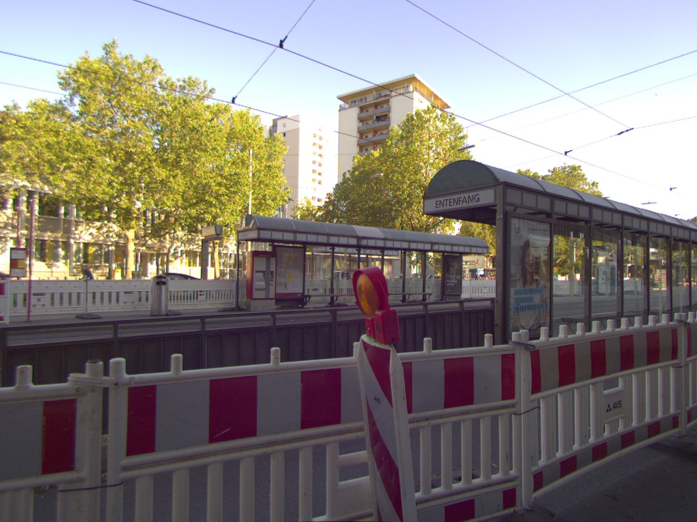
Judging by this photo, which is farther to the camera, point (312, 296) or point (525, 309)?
point (312, 296)

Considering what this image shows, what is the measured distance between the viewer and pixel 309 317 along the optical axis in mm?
13115

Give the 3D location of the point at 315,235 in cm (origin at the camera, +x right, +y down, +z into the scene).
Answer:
(-111, -84, 1459)

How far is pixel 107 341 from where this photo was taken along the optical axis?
837 centimetres

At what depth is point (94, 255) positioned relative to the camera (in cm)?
3932

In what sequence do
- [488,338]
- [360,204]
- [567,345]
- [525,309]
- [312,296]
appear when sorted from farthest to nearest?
[360,204], [312,296], [567,345], [525,309], [488,338]

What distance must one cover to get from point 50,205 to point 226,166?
17.9 meters

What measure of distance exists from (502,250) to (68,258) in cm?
4027

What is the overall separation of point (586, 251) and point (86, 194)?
31.1m

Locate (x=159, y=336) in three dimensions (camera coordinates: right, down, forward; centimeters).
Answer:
(-407, 157, 918)

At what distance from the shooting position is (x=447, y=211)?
8124mm

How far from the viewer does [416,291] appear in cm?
2029

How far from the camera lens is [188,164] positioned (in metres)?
35.0

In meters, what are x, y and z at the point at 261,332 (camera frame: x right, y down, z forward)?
(-2.01, 1.60, 9.85)

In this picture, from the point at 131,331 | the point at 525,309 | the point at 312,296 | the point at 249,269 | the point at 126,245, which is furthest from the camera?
the point at 126,245

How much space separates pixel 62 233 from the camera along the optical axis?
34.3 meters

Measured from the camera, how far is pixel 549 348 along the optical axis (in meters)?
7.52

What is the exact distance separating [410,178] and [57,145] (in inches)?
1167

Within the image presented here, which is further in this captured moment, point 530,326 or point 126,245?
point 126,245

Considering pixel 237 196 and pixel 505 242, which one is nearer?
pixel 505 242

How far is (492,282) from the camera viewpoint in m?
6.26

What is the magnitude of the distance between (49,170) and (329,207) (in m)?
30.7

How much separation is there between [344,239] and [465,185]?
28.4 feet
